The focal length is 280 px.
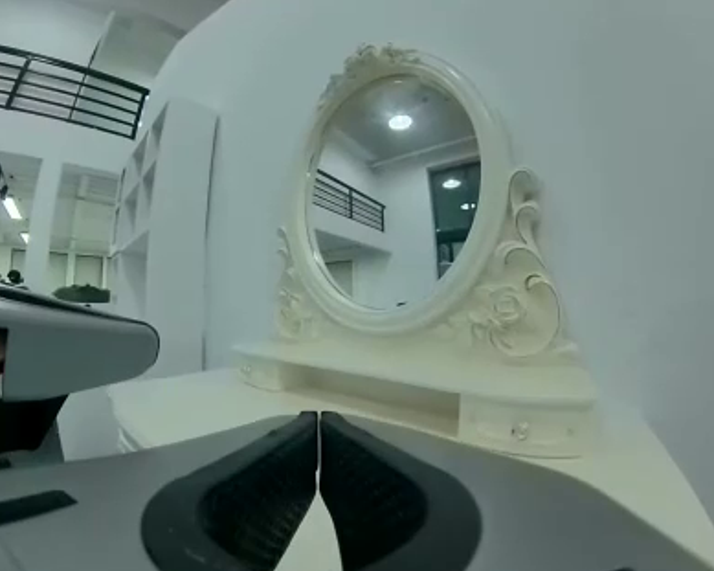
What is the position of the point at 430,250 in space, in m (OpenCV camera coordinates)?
(0.150, -0.070, 0.559)

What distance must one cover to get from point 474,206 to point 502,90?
0.245 metres

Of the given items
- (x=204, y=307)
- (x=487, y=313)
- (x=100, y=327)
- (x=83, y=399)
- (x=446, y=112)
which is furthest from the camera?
(x=204, y=307)

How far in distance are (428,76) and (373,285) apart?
0.488 m

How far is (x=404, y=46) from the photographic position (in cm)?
54.5

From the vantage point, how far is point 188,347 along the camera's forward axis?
3.237ft

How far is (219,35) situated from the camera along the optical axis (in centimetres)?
129.3

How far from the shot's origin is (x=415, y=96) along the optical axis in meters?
0.575

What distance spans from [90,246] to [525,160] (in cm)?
484.1

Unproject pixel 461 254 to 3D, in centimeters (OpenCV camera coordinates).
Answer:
(18.4, -5.4, 47.7)

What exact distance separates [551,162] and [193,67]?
233.1cm

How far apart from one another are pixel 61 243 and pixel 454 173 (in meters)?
4.772

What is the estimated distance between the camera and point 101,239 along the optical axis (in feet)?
10.017

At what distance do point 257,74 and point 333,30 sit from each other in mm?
424

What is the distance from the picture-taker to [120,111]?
7.350ft

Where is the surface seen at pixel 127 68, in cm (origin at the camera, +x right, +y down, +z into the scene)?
(-304.5, -301.1, 240.1)

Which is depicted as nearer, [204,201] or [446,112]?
[446,112]

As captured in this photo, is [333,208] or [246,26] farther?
[246,26]

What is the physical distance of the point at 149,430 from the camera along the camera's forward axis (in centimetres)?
33.2

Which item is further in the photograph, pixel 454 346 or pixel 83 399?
pixel 83 399

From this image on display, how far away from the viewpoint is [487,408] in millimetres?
338

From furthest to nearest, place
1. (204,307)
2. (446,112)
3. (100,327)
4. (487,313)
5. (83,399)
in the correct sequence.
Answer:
(204,307) → (83,399) → (446,112) → (487,313) → (100,327)

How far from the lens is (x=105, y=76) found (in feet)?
6.659
